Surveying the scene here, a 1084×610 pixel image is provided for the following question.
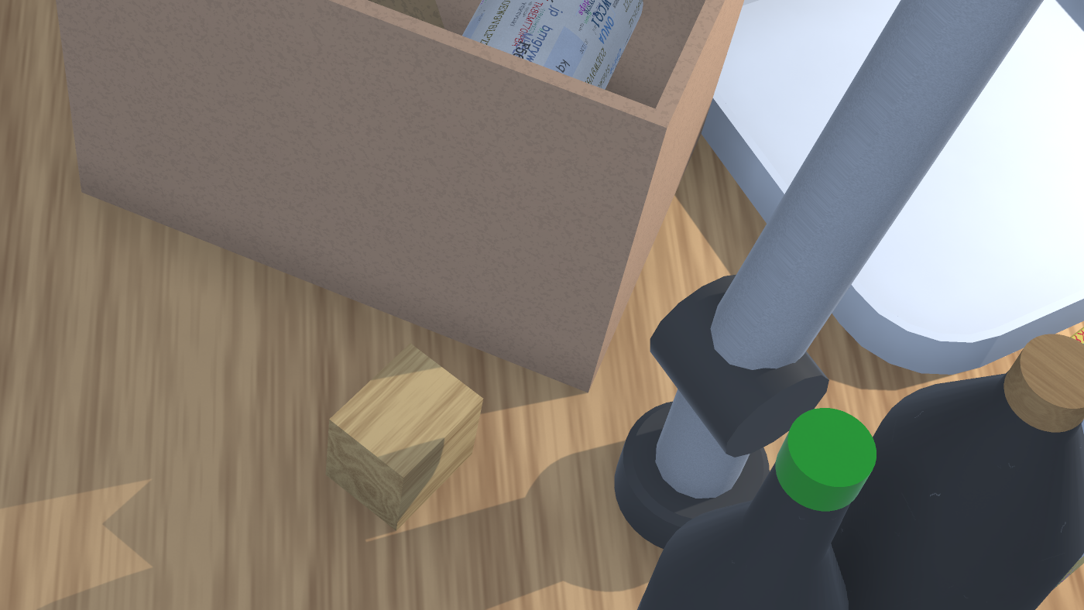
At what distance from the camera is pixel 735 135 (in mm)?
1014

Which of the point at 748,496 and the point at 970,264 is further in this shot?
the point at 970,264

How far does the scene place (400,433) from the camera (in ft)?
2.763

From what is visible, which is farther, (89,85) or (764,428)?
(89,85)

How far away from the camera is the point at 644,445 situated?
0.880 meters

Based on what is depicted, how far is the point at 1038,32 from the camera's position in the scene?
44.56 inches

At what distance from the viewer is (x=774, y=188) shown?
39.18 inches

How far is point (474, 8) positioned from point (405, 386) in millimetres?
272

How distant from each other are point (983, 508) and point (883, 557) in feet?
0.168

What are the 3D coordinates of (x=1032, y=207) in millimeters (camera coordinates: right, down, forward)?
(293, -58, 1047)

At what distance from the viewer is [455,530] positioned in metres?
0.879

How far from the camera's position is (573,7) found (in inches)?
34.75

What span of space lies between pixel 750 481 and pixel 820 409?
0.296m

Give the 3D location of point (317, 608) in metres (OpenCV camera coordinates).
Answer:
(-0.108, 0.147, 0.845)

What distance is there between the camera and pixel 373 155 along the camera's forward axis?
0.845 meters

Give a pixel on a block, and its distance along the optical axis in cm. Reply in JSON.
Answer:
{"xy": [403, 436], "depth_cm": 84.1}

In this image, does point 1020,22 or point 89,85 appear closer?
point 1020,22

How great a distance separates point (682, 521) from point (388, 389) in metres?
0.158
